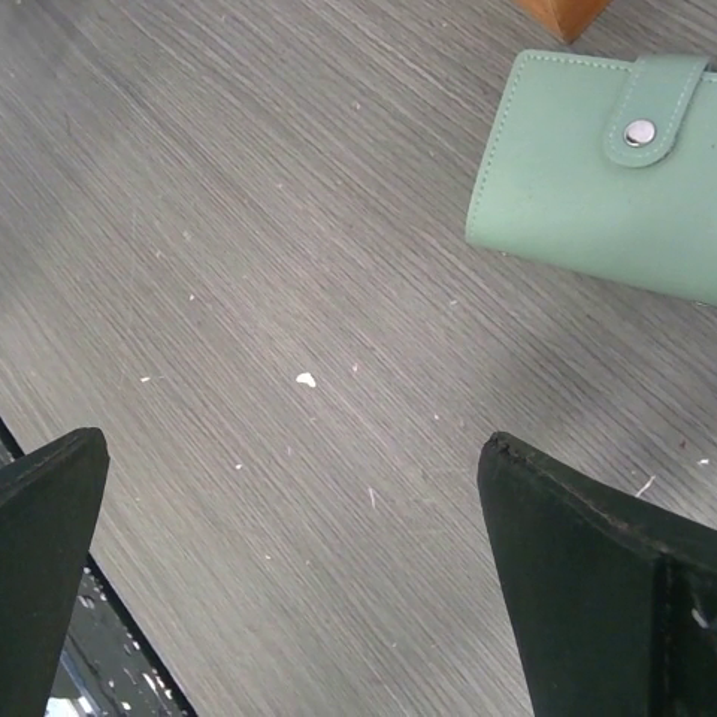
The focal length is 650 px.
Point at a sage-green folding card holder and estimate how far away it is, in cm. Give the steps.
Pixel: (653, 156)
Edges: (626, 282), (683, 55)
Span in the image = √((683 − 626)² + (282 − 55)²) = 234 px
Real span ≈ 7.7 cm
Depth = focal length × real span / span in the image = 650 × 7.7 / 234 = 21.4 cm
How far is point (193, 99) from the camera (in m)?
0.346
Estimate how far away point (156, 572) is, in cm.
37.7
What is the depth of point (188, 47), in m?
0.346
